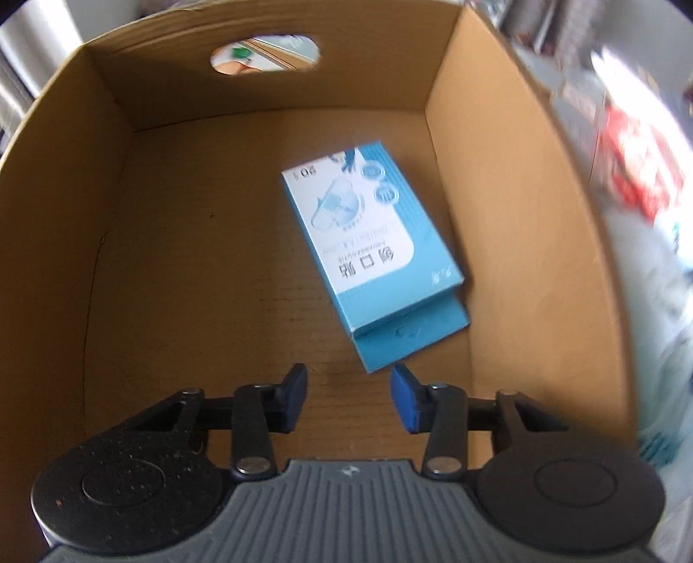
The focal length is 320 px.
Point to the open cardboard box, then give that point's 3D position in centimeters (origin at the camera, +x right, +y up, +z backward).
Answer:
[129, 260], at (-16.1, 2.6, -19.7)

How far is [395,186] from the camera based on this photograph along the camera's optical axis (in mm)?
185

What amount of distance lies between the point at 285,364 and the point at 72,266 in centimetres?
16.3

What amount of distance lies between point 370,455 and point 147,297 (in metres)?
0.178

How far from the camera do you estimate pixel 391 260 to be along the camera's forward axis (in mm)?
174

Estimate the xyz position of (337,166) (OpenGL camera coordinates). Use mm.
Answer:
(-8, 79, -188)

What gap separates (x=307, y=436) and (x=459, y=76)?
0.251 m

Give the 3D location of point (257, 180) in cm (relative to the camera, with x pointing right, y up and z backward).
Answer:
(-6.7, 8.3, -21.8)

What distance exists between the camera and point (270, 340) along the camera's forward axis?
191 millimetres

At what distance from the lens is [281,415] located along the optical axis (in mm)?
101

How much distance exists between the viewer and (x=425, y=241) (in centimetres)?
17.6

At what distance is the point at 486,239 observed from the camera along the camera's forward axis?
172 mm

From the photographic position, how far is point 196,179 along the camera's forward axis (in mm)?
216

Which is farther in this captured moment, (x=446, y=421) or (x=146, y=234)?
(x=146, y=234)

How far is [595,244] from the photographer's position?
0.304 feet

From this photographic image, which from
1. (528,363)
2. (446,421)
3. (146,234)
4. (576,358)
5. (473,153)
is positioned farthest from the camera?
(146,234)

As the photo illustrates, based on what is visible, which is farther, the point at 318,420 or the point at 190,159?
the point at 190,159

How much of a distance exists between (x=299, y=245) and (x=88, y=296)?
0.164 m
